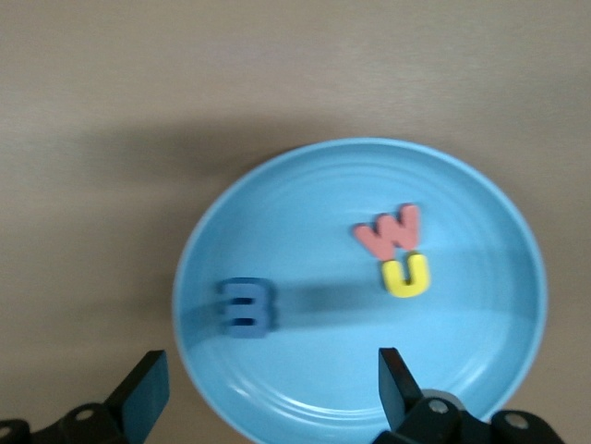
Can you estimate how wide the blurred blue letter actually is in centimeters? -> I'd say 2.6 centimeters.
